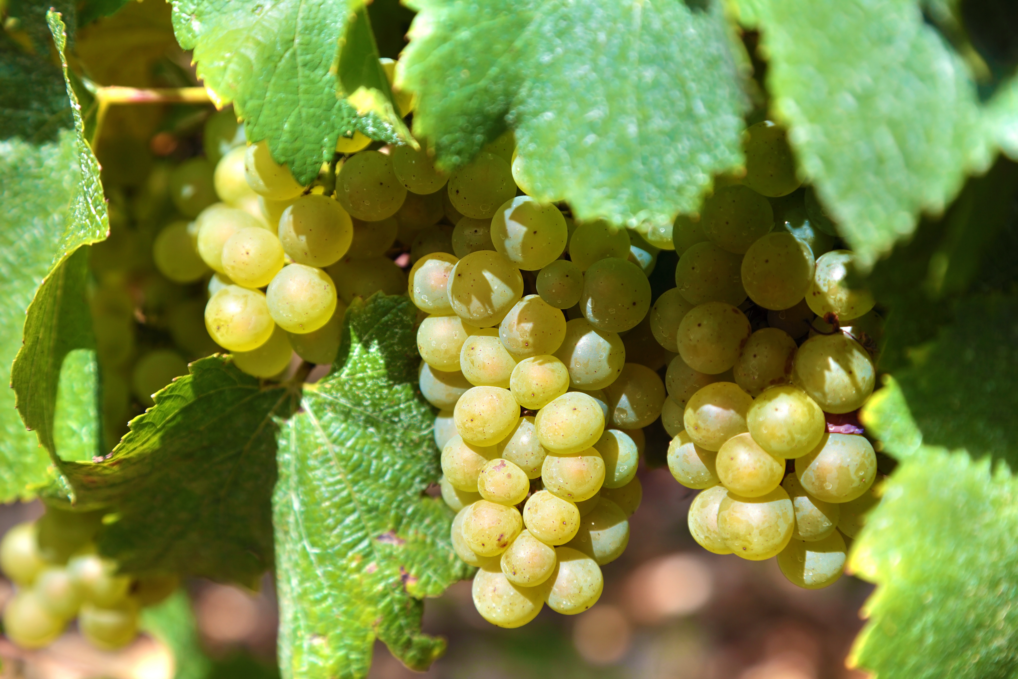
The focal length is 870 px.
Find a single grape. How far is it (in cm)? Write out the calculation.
Pixel: (838, 467)
Endpoints: (799, 481), (875, 455)
Size in the image = √((875 - 799)² + (481 - 455)²) = 80 px
Physical size ≈ 1.4 cm
Distance = focal length · physical size / size in the image = 870 · 1.4 / 80 = 15.2 cm
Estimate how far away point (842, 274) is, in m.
0.143
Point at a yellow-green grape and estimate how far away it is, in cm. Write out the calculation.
Pixel: (834, 373)
Endpoints: (799, 347), (868, 396)
Size in the image = √((868 - 799)² + (396 - 347)²) = 85 px
Physical size ≈ 1.4 cm
Distance = focal length · physical size / size in the image = 870 · 1.4 / 85 = 14.3 cm
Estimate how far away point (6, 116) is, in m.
0.196
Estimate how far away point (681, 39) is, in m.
0.137
